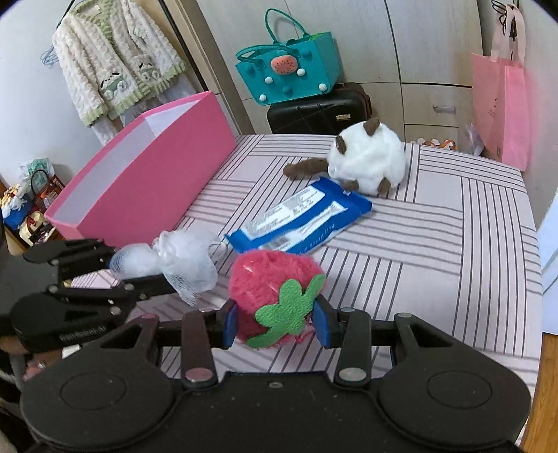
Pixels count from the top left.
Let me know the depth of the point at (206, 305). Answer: 24.0 cm.
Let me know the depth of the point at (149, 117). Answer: 44.1 cm.
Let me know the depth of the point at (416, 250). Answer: 20.9 cm.
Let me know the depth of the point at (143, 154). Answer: 26.7 cm.
